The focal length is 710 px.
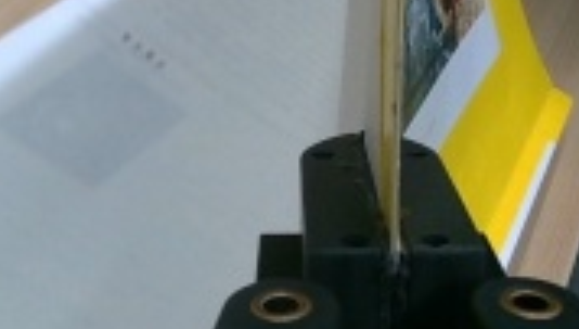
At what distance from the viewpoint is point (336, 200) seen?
0.099 m

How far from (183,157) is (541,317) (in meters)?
0.156

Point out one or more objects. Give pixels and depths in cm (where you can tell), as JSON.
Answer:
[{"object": "cover", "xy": [404, 1]}, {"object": "white title page", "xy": [30, 197], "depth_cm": 19.2}]

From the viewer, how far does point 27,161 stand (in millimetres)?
197

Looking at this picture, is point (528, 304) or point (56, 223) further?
point (56, 223)

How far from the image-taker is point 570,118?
29.4 cm

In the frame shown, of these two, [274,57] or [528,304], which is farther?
[274,57]

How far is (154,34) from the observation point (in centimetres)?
23.7

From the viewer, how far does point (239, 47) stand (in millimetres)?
248

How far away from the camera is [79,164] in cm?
20.3

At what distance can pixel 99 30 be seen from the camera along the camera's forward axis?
0.756ft

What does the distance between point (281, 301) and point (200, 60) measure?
0.171 m

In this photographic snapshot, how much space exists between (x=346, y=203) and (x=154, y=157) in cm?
12.4

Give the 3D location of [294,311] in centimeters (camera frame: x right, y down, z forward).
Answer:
(0.1, 1.6, 7.7)

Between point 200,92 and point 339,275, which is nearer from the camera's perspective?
point 339,275

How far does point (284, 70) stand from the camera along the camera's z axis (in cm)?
25.0

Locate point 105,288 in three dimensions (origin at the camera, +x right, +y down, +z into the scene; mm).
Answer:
(-48, 33, 186)

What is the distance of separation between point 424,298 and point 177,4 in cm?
18.7
